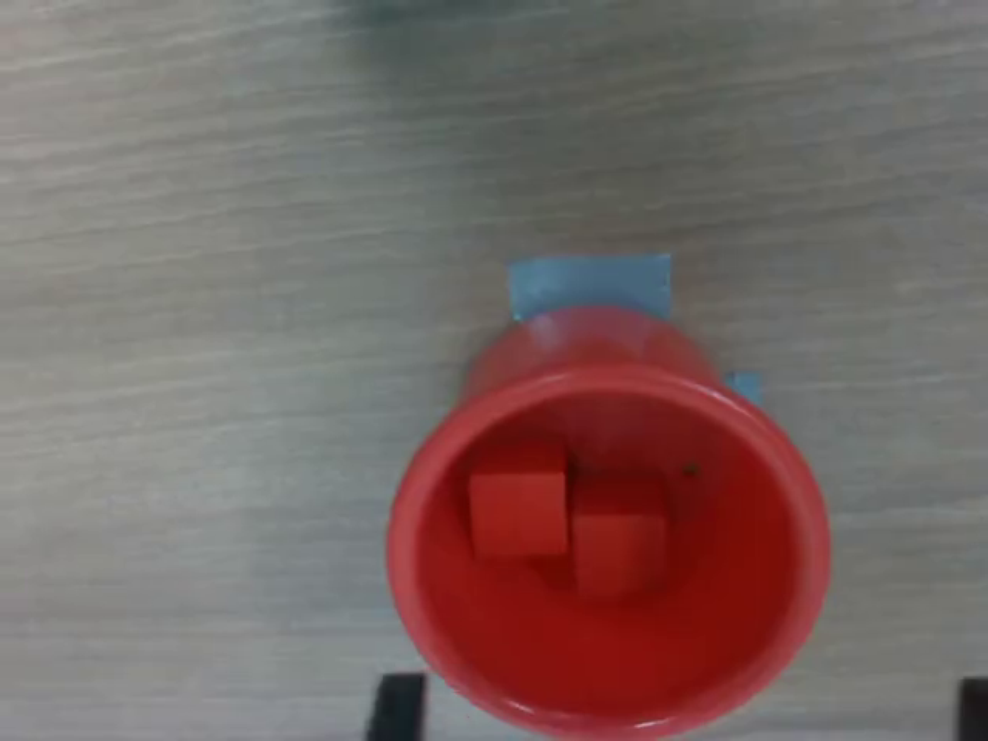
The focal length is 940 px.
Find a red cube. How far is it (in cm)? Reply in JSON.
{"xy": [516, 477], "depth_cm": 24.0}
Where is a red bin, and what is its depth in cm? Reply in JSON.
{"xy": [605, 378], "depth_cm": 19.0}
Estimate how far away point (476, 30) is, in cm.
23.7
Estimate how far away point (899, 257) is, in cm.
25.1
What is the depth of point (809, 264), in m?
0.253
